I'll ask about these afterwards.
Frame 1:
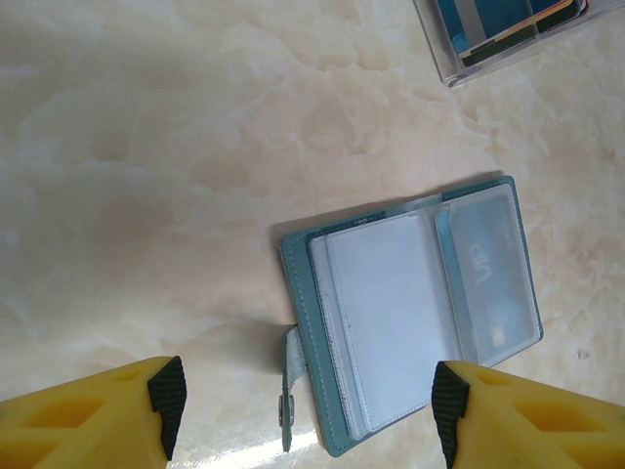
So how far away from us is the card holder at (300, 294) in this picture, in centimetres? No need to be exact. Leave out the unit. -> 17
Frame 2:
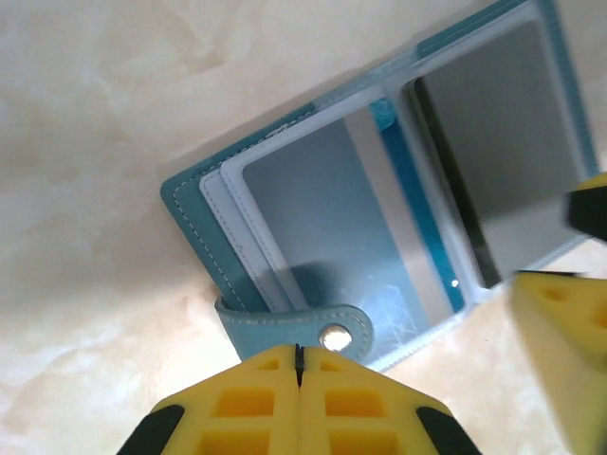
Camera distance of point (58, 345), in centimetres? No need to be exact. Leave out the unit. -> 12
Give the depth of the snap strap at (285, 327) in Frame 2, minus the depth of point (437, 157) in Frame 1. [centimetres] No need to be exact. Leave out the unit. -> -10
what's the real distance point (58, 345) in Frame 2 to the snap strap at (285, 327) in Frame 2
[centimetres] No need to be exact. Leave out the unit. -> 8
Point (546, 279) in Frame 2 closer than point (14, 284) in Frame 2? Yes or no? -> yes
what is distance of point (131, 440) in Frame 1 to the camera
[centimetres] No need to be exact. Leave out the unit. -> 7
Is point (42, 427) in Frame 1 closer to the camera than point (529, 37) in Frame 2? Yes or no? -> yes
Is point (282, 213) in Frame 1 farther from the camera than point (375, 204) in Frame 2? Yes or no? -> yes
